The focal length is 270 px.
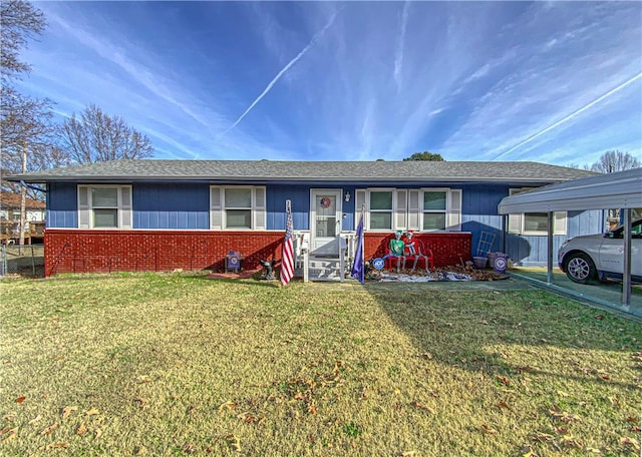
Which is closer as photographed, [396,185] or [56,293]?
[56,293]

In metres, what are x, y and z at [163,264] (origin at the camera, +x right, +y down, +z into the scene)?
(-5.02, 1.13, 8.52)

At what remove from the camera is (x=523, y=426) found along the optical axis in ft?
6.89

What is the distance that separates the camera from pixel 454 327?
4.08 metres

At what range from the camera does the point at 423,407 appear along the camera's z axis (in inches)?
90.7

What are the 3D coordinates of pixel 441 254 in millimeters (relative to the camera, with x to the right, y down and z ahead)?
(3925, 831, 8711)

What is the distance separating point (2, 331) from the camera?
3955 millimetres

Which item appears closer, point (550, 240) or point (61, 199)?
point (550, 240)

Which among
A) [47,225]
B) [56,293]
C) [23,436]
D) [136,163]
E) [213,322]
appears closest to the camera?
[23,436]

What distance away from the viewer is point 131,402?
2.38 metres

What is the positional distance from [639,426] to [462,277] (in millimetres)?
5532

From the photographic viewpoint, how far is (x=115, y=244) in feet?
27.8

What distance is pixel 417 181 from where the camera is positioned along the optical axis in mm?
8281

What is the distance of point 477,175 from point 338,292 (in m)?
6.19

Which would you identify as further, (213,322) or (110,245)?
(110,245)

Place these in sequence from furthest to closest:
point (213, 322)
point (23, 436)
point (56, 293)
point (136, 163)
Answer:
point (136, 163) > point (56, 293) > point (213, 322) > point (23, 436)

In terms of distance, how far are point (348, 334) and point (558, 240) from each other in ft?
29.9

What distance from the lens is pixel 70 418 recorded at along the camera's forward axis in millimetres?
2186

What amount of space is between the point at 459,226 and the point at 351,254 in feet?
12.3

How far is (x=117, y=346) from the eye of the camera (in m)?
3.50

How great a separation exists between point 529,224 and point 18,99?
73.2ft

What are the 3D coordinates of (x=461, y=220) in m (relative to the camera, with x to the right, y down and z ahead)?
(4.61, -0.25, 8.77)

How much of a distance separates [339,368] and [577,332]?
3.64 m
